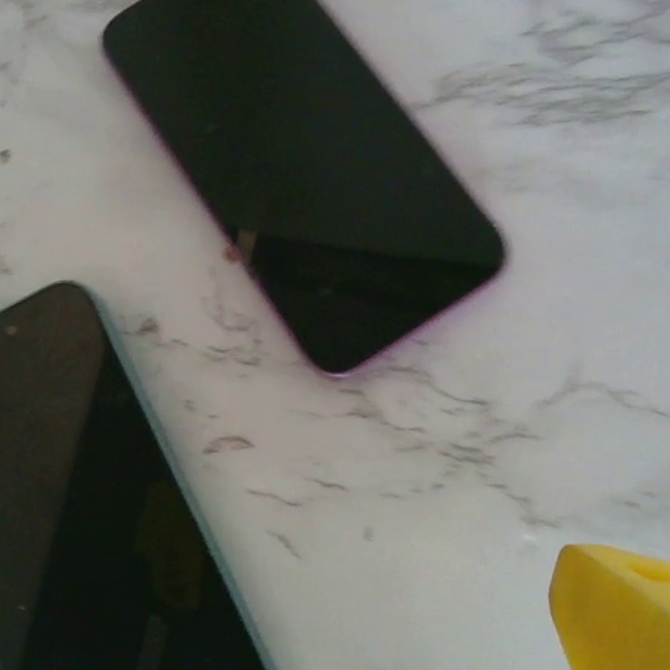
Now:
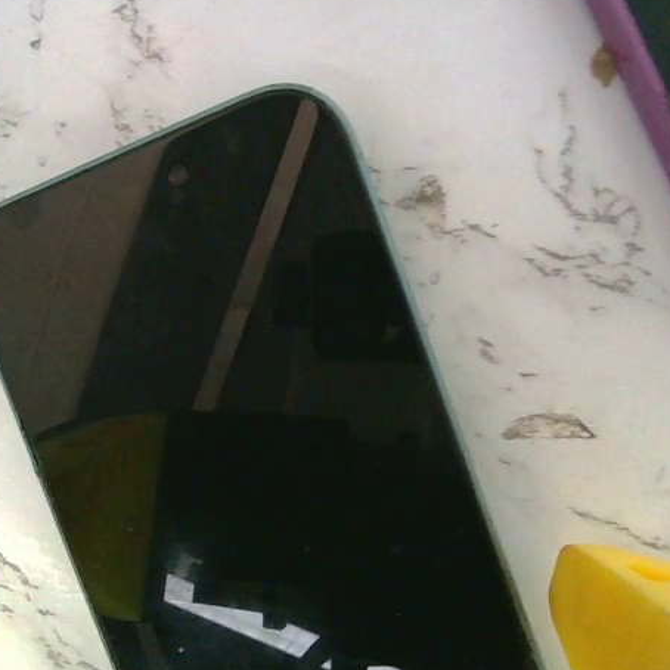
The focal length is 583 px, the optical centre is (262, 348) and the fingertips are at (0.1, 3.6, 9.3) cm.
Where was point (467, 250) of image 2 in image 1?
[173, 352]
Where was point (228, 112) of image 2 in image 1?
[36, 297]
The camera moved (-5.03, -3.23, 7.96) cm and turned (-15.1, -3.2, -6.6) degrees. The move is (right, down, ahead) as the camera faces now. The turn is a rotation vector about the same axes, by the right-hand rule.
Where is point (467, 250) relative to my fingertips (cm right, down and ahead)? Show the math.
In image 1: (173, 352)
Lens distortion: small
Corrected for the turn = (173, 352) rotated by (15.1, 3.2, 6.6) degrees = (213, 187)
Shift in x = 213 − 467 = -254 px
Pixels from centre = 213 − 262 = -49 px
Depth = (focal length × move right − pixels from centre × move ahead) ÷ shift = (583 × (-5.03) − (-49) × 7.96) ÷ (-254) = (-2932.49 − (-390.04)) ÷ (-254) = -2542.45 ÷ (-254) = 10.0 cm
Right of the camera = (x − centre x) × depth ÷ focal length = (467 − 262) × 10.0 ÷ 583 = 3.5 cm
Down from the camera = (y − centre y) × depth ÷ focal length = (250 − 348) × 10.0 ÷ 583 = -1.7 cm
Offset = (right, down, depth) − fingertips = (3.5, -1.7, 10.0) − (0.1, 3.6, 9.3) = (3.4, -5.3, 0.7) cm
Between the fingers? no
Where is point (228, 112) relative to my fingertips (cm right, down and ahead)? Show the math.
In image 1: (36, 297)
Lens distortion: small
Corrected for the turn = (36, 297) rotated by (15.1, 3.2, 6.6) degrees = (76, 112)
Shift in x = 76 − 228 = -152 px
Pixels from centre = 76 − 262 = -186 px
Depth = (focal length × move right − pixels from centre × move ahead) ÷ shift = (583 × (-5.03) − (-186) × 7.96) ÷ (-152) = (-2932.49 − (-1480.56)) ÷ (-152) = -1451.93 ÷ (-152) = 9.6 cm
Right of the camera = (x − centre x) × depth ÷ focal length = (228 − 262) × 9.6 ÷ 583 = -0.6 cm
Down from the camera = (y − centre y) × depth ÷ focal length = (112 − 348) × 9.6 ÷ 583 = -3.9 cm
Offset = (right, down, depth) − fingertips = (-0.6, -3.9, 9.6) − (0.1, 3.6, 9.3) = (-0.7, -7.5, 0.3) cm
Between the fingers? no
